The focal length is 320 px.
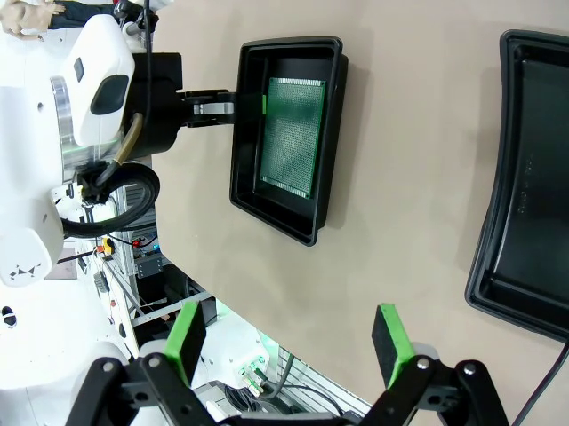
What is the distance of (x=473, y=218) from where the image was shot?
211 mm

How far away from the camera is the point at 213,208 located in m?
0.459

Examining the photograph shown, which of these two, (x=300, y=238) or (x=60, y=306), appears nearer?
(x=300, y=238)

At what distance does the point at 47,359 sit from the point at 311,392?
11.385ft

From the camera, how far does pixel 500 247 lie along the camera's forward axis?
0.645 ft

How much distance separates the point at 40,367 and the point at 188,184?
11.879 feet

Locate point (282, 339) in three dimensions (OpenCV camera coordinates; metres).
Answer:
(-0.008, 0.159, 0.409)

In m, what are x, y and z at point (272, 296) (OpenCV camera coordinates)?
(-0.020, 0.098, 0.402)

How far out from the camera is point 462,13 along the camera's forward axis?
175mm

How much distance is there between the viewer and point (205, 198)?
0.470 metres

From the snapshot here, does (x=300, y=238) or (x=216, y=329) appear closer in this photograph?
(x=300, y=238)

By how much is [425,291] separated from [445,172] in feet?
0.332

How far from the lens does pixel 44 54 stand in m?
1.974

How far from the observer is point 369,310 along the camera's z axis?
297 mm

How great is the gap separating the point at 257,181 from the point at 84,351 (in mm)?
3639

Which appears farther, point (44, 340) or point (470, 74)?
point (44, 340)

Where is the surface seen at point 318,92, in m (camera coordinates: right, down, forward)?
(0.029, -0.120, 0.284)

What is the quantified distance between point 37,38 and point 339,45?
10.328ft

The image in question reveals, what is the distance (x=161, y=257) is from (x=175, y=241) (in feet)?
4.071

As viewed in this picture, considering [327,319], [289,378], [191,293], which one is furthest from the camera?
[191,293]

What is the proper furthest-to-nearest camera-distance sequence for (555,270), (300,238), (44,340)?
(44,340), (300,238), (555,270)

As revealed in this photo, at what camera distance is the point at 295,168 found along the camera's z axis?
32.6 cm

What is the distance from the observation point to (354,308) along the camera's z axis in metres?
0.310
